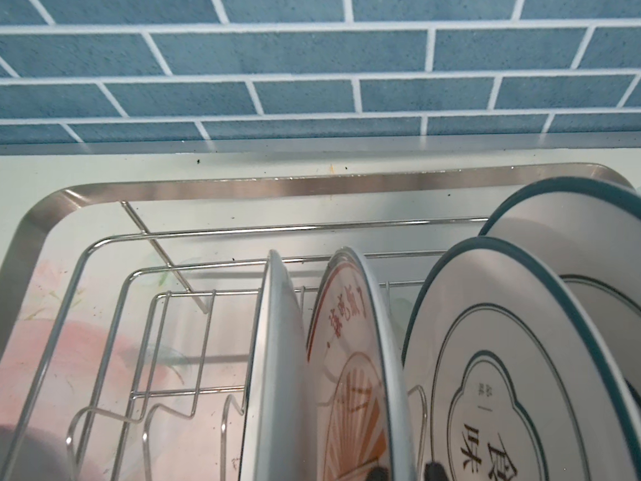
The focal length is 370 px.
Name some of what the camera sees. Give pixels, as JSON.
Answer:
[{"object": "orange sunburst plate", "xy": [355, 362]}]

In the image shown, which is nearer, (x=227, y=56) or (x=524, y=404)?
(x=524, y=404)

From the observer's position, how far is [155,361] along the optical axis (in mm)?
293

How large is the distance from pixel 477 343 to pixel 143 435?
23.2 cm

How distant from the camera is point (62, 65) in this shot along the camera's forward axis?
0.369 meters

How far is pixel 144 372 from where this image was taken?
0.291 m

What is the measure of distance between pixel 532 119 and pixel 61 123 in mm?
453

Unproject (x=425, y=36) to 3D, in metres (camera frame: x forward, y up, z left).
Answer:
(0.295, 0.150, -0.085)

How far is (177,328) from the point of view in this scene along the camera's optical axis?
0.994 feet

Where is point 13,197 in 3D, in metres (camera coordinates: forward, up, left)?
(0.393, 0.032, 0.256)

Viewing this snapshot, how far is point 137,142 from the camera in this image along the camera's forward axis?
1.398ft

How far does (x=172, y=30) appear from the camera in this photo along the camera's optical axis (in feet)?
1.071

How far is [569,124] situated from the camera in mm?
341

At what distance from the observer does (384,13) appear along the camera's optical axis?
286mm

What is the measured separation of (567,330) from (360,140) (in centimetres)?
31.1

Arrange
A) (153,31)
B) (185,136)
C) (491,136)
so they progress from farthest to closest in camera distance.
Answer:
1. (185,136)
2. (491,136)
3. (153,31)

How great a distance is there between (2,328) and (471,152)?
347 mm

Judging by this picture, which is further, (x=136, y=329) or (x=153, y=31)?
(x=153, y=31)
